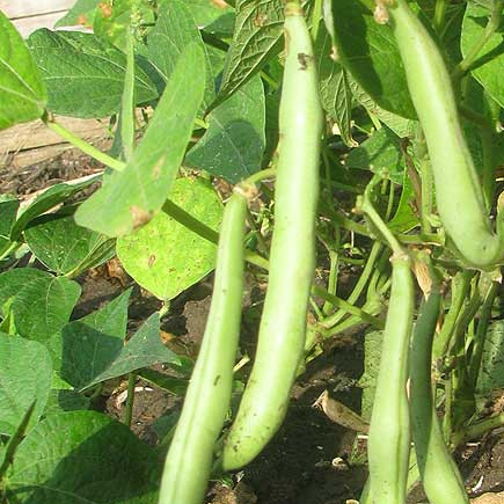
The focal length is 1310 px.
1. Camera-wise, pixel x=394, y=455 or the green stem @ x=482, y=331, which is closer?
Of pixel x=394, y=455 and the green stem @ x=482, y=331, the one in front from the camera's view is pixel x=394, y=455.
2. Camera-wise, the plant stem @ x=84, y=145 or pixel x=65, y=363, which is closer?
Of the plant stem @ x=84, y=145 and pixel x=65, y=363, the one in front from the camera's view is the plant stem @ x=84, y=145.
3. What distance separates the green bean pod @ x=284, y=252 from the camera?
The green bean pod @ x=284, y=252 lies at roughly 333 millimetres from the camera.
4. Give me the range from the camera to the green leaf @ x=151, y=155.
The depth at the green leaf @ x=151, y=155 is 338 millimetres.
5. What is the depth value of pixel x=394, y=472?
In camera coordinates, pixel x=394, y=472 has a depth of 356 millimetres.
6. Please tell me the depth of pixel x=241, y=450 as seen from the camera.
From where the picture was taken, pixel x=241, y=450 is about 341 millimetres away.
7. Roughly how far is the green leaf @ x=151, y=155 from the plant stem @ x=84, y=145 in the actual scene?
The distance separating the green leaf @ x=151, y=155 and the plant stem @ x=84, y=145 is roughly 48 millimetres.
